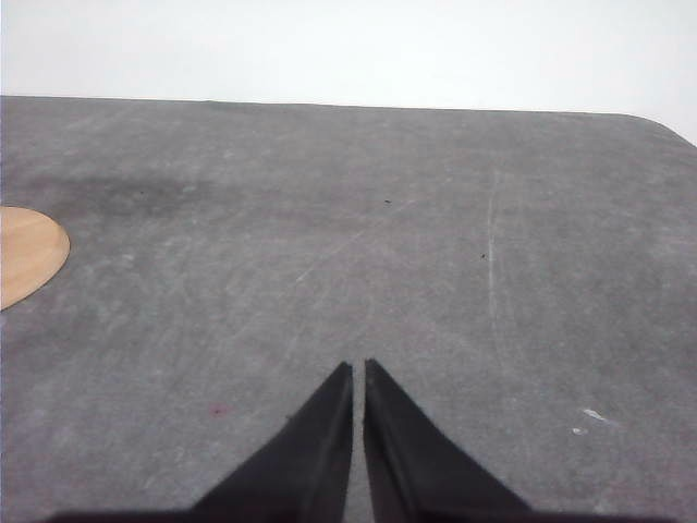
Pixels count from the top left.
For this photo, is pixel x=667, y=96 or pixel x=148, y=265 closer to the camera? Tell me briefly.
Pixel x=148, y=265, I think.
For this photo, is pixel x=270, y=151 or pixel x=3, y=241 closer to the camera? Tell me briefly.
Pixel x=3, y=241, I think.
For this photo, is pixel x=418, y=128 or pixel x=134, y=403 closer to the camera? Tell me briefly.
Pixel x=134, y=403, I think.
Estimate how far from the lens pixel x=478, y=36 is. Tell me briefly.
That's 64 centimeters.
